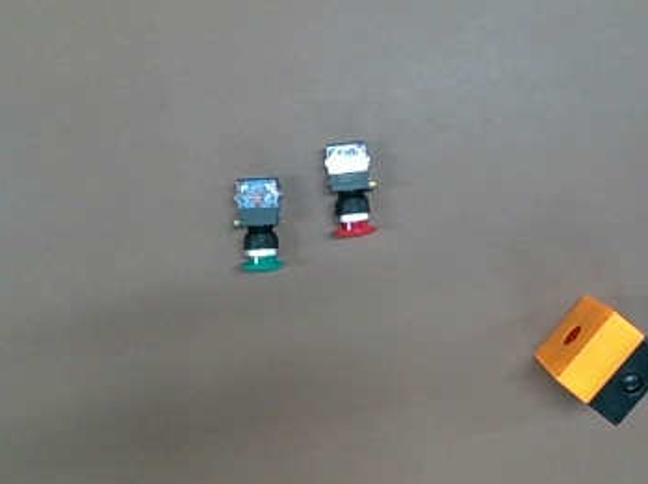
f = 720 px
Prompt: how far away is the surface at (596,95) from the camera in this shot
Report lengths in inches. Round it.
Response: approximately 24 in

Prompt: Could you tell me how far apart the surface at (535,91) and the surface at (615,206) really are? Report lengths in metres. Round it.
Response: approximately 0.12 m

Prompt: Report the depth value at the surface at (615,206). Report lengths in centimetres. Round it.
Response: approximately 62 cm

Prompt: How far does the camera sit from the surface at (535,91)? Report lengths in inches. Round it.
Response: approximately 24 in

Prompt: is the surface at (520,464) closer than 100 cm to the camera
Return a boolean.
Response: true

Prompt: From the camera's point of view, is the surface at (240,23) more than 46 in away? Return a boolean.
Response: false

